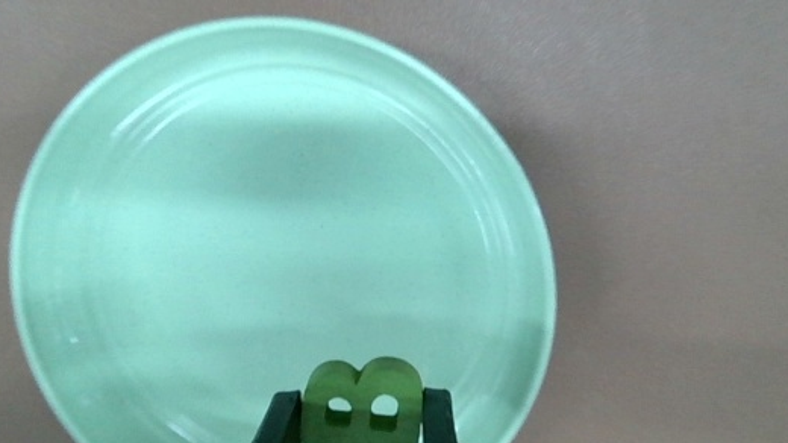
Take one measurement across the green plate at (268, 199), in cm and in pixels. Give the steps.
Real size ≈ 19.4 cm
Edge pixels: (12, 281), (538, 211)
Apparent size = √((538 - 12)² + (281 - 211)²) = 531 px
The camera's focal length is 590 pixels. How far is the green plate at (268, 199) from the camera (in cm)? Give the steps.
Distance from the camera = focal length × real size / apparent size = 590 × 19.4 / 531 = 21.6 cm
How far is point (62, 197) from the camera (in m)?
0.217
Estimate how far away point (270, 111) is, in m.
0.219
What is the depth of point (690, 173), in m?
0.214
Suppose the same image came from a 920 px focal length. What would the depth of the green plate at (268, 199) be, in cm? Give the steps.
Distance from the camera = focal length × real size / apparent size = 920 × 19.4 / 531 = 33.6 cm
